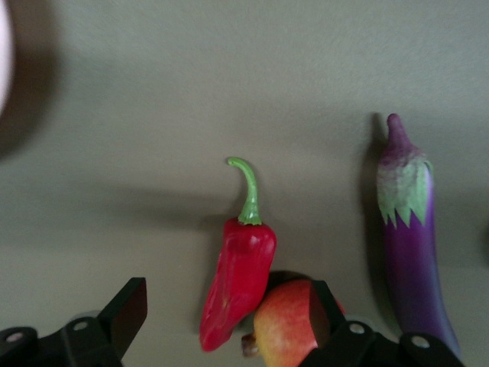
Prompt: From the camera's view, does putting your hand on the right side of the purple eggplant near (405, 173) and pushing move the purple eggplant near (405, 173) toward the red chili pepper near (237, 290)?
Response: yes

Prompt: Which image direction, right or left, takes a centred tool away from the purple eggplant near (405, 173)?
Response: left

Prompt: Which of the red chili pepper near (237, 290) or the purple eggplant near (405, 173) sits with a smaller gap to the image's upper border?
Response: the purple eggplant

